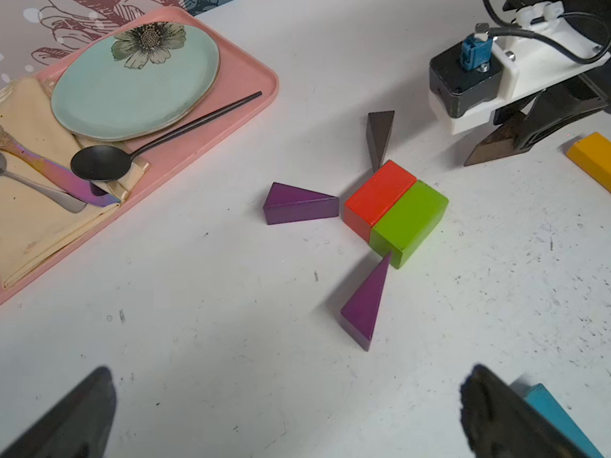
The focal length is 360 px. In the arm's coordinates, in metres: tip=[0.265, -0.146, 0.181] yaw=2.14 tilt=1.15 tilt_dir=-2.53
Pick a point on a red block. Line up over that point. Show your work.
Red block: at (390, 183)
Going straight down, the gripper lands at: (312, 441)
Error right in the image ≈ 0.073 m
Error up in the image ≈ 0.163 m
Image right, in the arm's axes = (cos(yaw), sin(yaw)) = (cos(2.14), sin(2.14)) = (-0.539, 0.842)
Image up, in the arm's axes = (-sin(yaw), cos(yaw)) = (-0.842, -0.539)
Move = error right × image right + error up × image up = 0.073 × (-0.539, 0.842) + 0.163 × (-0.842, -0.539) = (-0.177, -0.026) m
New position = tip + move = (0.265, -0.146) + (-0.177, -0.026) = (0.088, -0.172) m
Distance to move = √((-0.177)² + (-0.026)²) = 0.179 m
Lined up already (within 0.02 m)? 0.179 ≥ 0.02, so no
